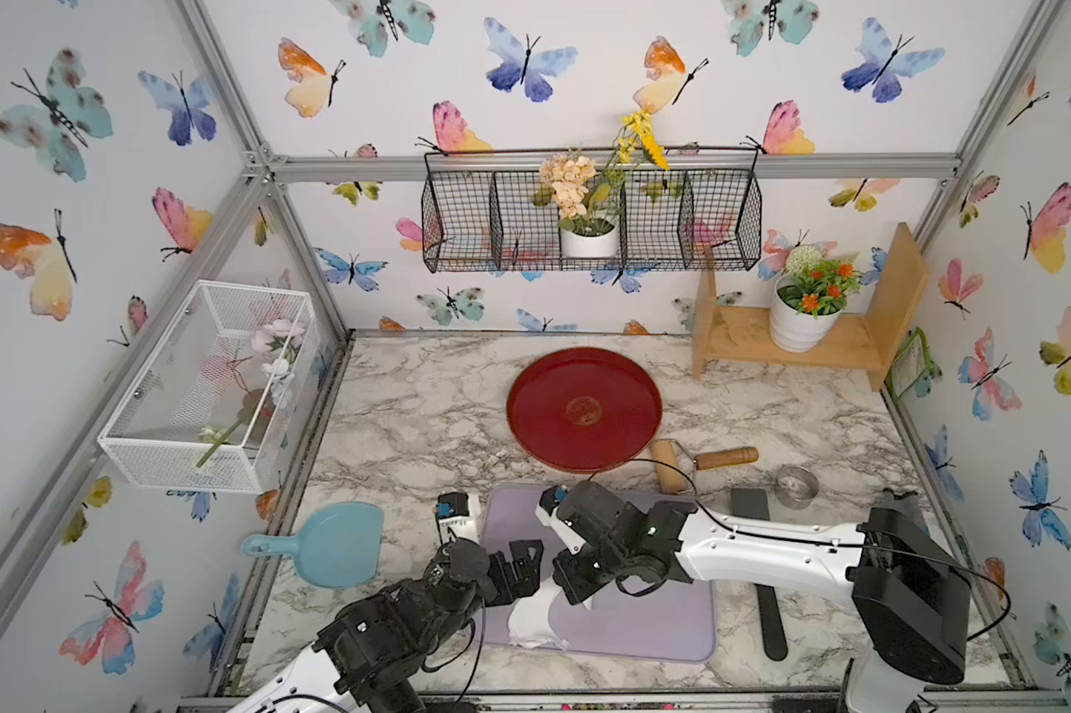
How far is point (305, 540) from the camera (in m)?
0.923
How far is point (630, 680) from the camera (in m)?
0.801
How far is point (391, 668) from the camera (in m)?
0.533
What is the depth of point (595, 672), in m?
0.805
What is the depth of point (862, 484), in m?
1.002
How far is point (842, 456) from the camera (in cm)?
103.9
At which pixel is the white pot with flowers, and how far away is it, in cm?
(586, 239), 93.4 cm
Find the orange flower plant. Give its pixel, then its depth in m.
(820, 285), 0.996 m
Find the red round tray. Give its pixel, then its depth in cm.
(581, 409), 110.2 cm
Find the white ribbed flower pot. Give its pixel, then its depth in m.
(792, 331), 1.050 m
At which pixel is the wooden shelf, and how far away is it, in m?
(866, 342), 1.121 m
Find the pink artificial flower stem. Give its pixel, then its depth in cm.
(276, 337), 77.7 cm
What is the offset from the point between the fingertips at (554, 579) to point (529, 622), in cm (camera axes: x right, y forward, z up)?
-3.9, 2.2, -7.3
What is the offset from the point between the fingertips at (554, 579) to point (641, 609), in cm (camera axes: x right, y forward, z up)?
13.1, 3.9, -6.0
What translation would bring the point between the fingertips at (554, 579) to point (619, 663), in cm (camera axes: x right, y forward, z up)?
9.5, -0.5, -12.1
